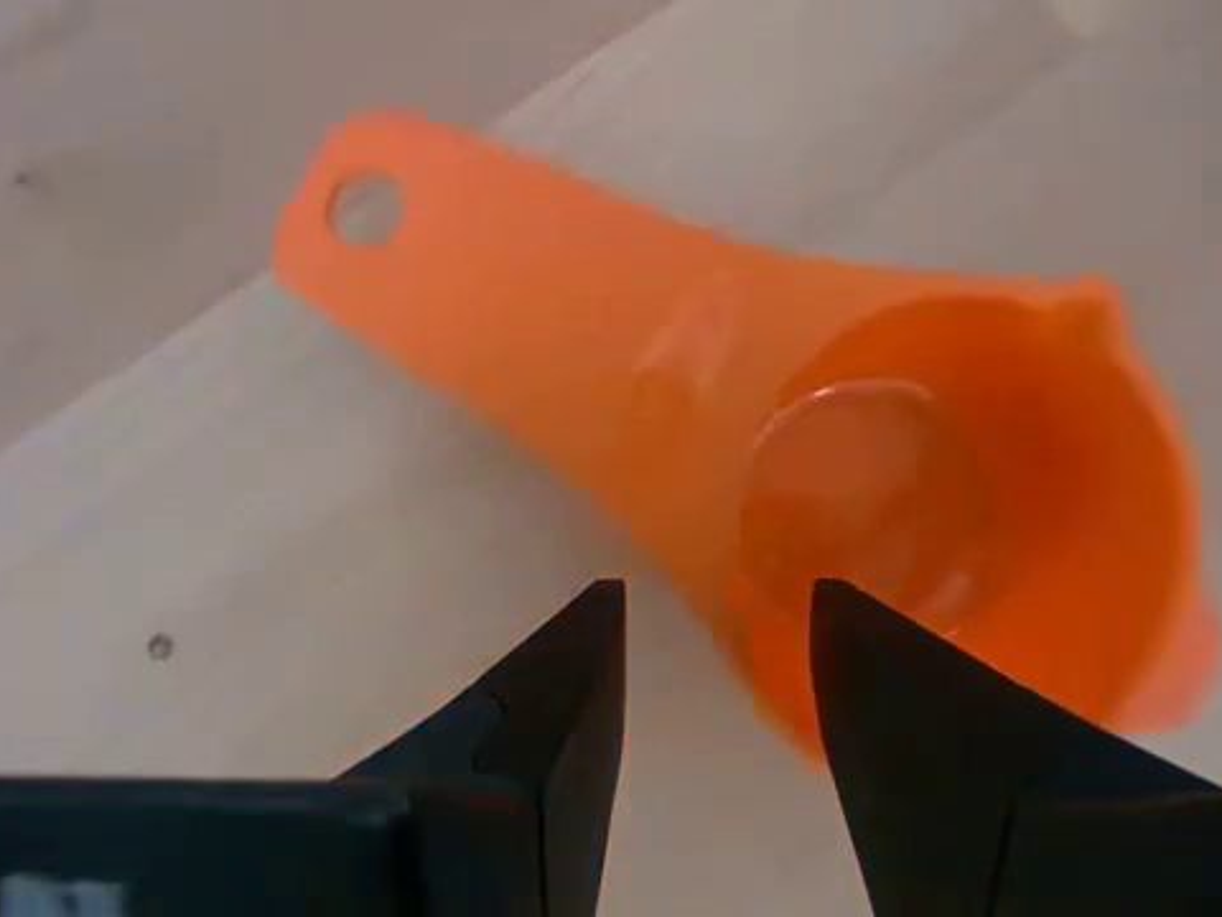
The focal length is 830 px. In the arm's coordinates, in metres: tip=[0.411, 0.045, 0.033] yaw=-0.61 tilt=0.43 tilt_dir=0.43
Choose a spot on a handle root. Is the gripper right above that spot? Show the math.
Handle root: at (693, 510)
Where the gripper would land: (715, 613)
Gap right in the picture ≈ -0.005 m
Gap up in the picture ≈ 0.014 m
Picture right, in the arm's axes = (cos(yaw), sin(yaw)) = (cos(-0.61), sin(-0.61)) = (0.820, -0.573)
Picture up, in the arm's axes = (-sin(yaw), cos(yaw)) = (0.573, 0.820)
Move = gap right × picture right + gap up × picture up = -0.005 × (0.820, -0.573) + 0.014 × (0.573, 0.820) = (0.004, 0.014) m
New position = tip + move = (0.411, 0.045) + (0.004, 0.014) = (0.415, 0.059) m
Length of the move = √(0.004² + 0.014²) = 0.015 m
Lined up (within 0.02 m)? 0.015 < 0.02, so yes
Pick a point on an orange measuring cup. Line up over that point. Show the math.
Orange measuring cup: at (912, 485)
Where the gripper would land: (715, 613)
Gap right in the picture ≈ 0.039 m
Gap up in the picture ≈ 0.018 m
Picture right, in the arm's axes = (cos(yaw), sin(yaw)) = (cos(-0.61), sin(-0.61)) = (0.820, -0.573)
Picture up, in the arm's axes = (-sin(yaw), cos(yaw)) = (0.573, 0.820)
Move = gap right × picture right + gap up × picture up = 0.039 × (0.820, -0.573) + 0.018 × (0.573, 0.820) = (0.042, -0.008) m
New position = tip + move = (0.411, 0.045) + (0.042, -0.008) = (0.453, 0.037) m
Length of the move = √(0.042² + (-0.008)²) = 0.043 m
Lined up before moving (within 0.02 m)? 0.043 ≥ 0.02, so no
